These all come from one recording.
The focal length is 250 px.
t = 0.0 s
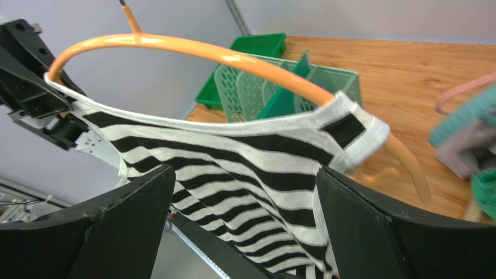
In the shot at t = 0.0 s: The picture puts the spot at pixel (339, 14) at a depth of 83.9 cm.
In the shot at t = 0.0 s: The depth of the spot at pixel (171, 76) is 100.7 cm.
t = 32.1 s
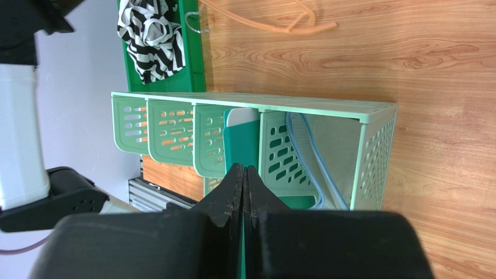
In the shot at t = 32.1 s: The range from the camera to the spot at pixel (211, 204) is 8.4 cm.
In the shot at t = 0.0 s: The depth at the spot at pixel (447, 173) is 52.5 cm.
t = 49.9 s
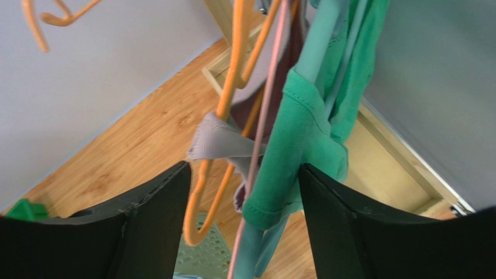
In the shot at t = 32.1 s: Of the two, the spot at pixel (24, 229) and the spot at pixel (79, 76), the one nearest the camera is the spot at pixel (24, 229).
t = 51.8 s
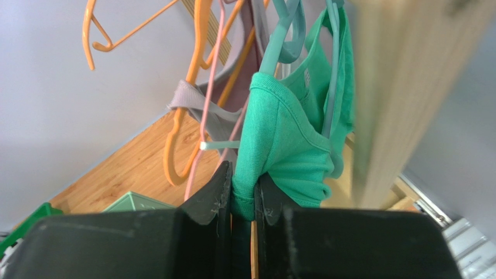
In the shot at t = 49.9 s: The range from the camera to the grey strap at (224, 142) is 15.8 cm.
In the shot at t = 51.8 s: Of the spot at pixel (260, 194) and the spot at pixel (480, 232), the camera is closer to the spot at pixel (260, 194).
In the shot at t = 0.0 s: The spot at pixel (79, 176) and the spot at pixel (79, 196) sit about 8.2 cm from each other.
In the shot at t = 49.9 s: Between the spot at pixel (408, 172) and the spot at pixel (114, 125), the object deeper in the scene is the spot at pixel (114, 125).
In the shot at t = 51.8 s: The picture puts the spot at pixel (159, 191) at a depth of 76.1 cm.
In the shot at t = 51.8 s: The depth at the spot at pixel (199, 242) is 4.8 cm.
